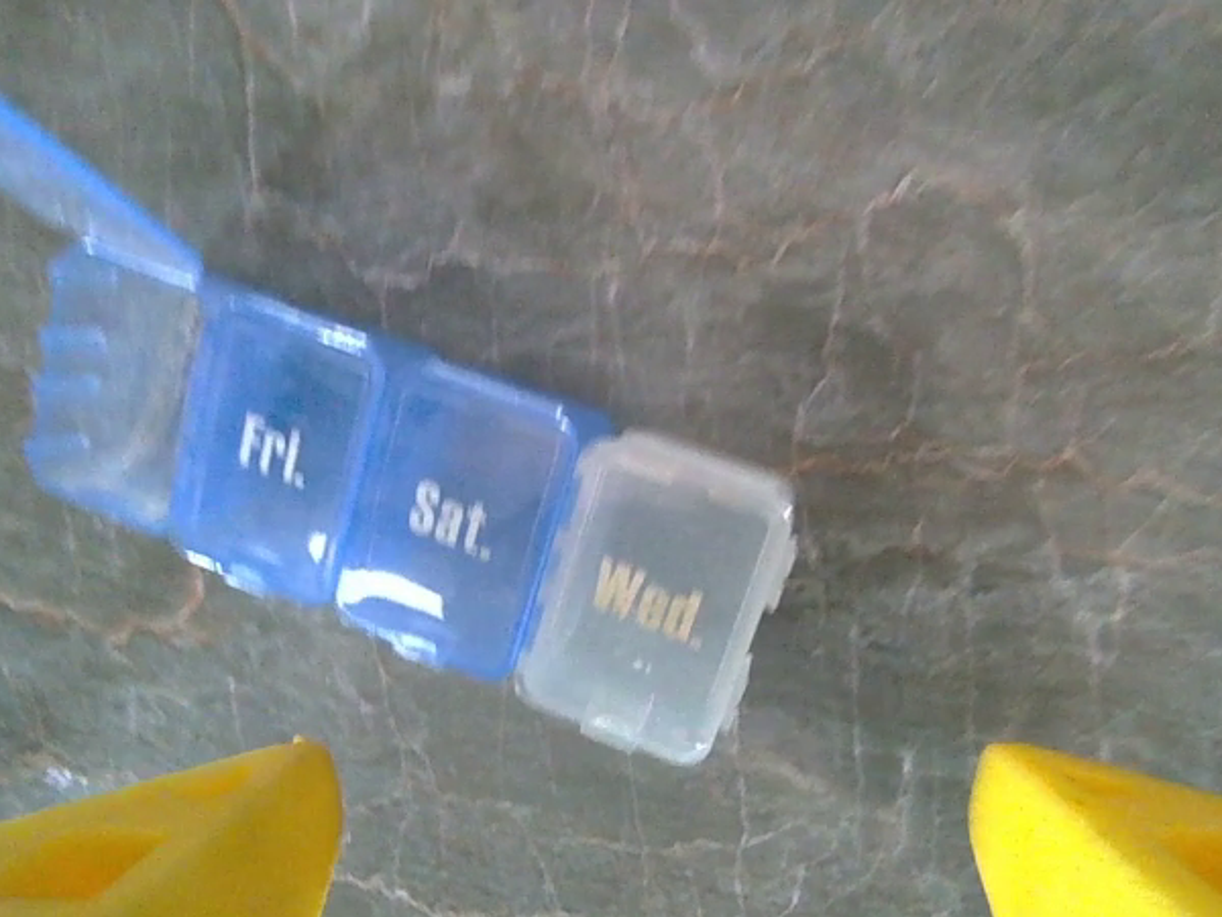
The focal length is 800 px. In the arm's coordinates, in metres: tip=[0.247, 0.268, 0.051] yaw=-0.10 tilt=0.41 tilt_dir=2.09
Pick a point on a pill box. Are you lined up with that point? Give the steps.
Pill box: at (379, 508)
Spot straight below the gripper: (678, 736)
Error right in the picture ≈ -0.042 m
Error up in the picture ≈ 0.030 m
Picture right, in the arm's axes = (cos(yaw), sin(yaw)) = (cos(-0.10), sin(-0.10)) = (0.995, -0.100)
Picture up, in the arm's axes = (-sin(yaw), cos(yaw)) = (0.100, 0.995)
Move = error right × picture right + error up × picture up = -0.042 × (0.995, -0.100) + 0.030 × (0.100, 0.995) = (-0.039, 0.034) m
Goal = tip + move = (0.247, 0.268) + (-0.039, 0.034) = (0.208, 0.302) m
Length of the move = √((-0.039)² + 0.034²) = 0.052 m
Lined up (within 0.02 m)? 0.052 ≥ 0.02, so no
